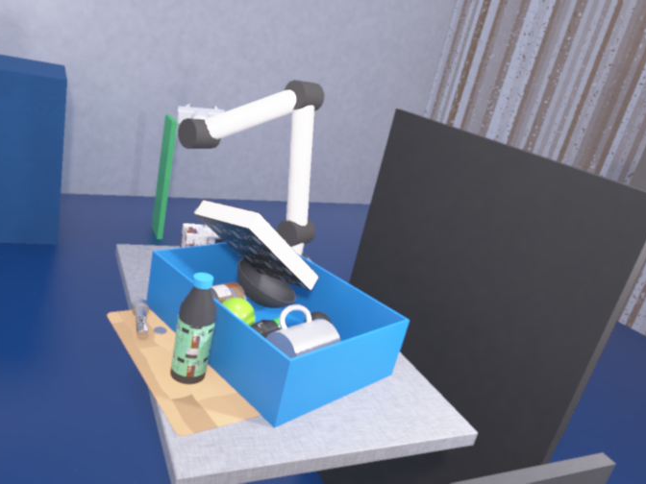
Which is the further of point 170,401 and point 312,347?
point 312,347

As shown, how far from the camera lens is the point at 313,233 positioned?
136.7 cm

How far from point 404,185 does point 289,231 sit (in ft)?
1.122

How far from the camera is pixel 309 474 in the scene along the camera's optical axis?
5.769 feet

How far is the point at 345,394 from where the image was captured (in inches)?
35.88

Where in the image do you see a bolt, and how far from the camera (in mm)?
[140, 318], 942 mm

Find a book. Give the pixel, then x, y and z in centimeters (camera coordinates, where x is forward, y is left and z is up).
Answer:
[256, 243], at (95.5, 12.2, -0.3)

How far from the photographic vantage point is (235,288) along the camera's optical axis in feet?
3.436

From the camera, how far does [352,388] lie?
92.0cm

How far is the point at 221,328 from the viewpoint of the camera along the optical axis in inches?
34.01

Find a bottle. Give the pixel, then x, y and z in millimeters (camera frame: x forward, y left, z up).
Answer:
[194,332], at (806, 198, -140)

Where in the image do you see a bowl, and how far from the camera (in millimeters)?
(266,285), 1157 millimeters

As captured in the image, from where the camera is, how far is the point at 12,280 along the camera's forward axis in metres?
2.439

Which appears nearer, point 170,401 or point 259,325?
point 170,401

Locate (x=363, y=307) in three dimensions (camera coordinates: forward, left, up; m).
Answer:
(1.038, -0.079, -0.129)

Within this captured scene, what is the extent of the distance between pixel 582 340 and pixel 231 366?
61.8 centimetres

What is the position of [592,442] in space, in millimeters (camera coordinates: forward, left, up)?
(2337, -1157, -862)

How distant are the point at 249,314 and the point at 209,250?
0.643ft

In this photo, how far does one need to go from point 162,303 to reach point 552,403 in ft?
2.470

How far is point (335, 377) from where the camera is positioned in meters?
0.864

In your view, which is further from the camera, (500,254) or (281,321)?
(500,254)
